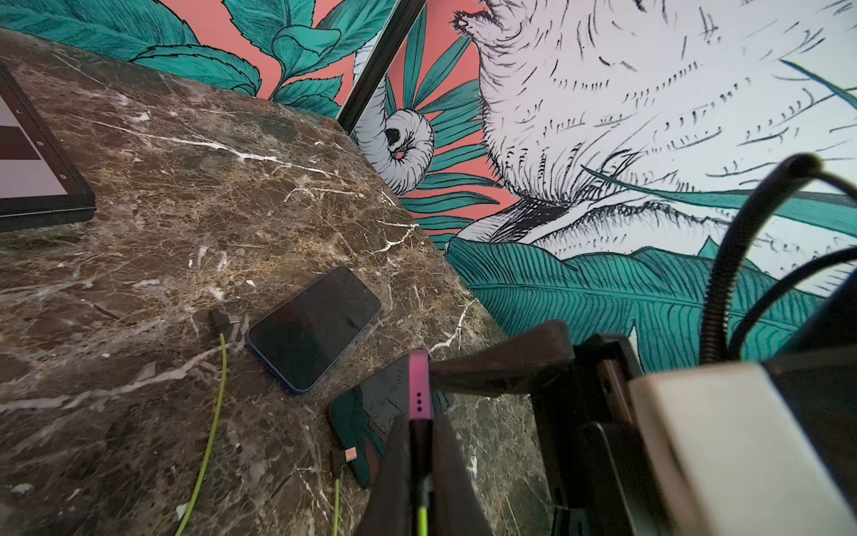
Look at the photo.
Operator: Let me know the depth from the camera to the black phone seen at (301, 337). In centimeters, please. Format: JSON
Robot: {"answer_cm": 27.8}
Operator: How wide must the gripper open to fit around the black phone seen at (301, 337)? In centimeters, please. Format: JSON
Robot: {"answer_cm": 7.0}
